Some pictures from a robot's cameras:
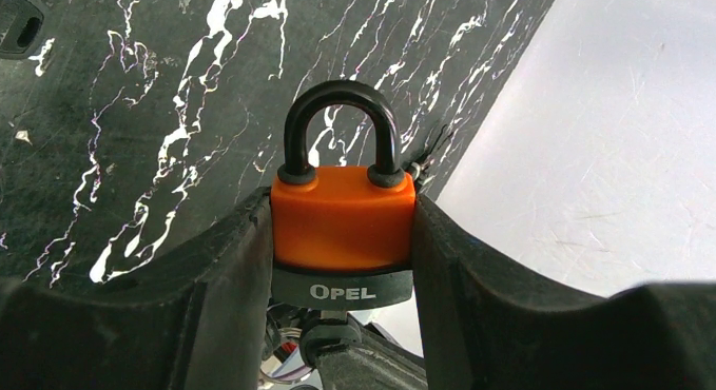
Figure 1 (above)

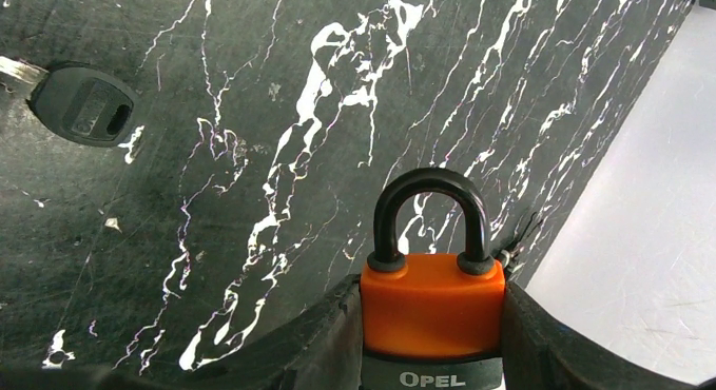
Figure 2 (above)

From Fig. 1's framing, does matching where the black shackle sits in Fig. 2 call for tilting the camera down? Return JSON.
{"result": "no"}
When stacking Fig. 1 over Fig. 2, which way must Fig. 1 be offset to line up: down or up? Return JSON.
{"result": "down"}
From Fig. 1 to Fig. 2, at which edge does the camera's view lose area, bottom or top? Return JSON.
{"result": "bottom"}
